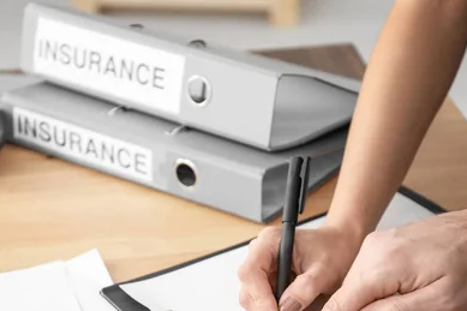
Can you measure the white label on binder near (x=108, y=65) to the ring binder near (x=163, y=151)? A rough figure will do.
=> About 0.1 m
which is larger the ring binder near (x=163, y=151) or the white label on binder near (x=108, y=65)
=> The ring binder
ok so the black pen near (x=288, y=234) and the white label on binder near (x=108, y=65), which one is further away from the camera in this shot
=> The white label on binder
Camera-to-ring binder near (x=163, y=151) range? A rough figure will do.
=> About 1.3 m
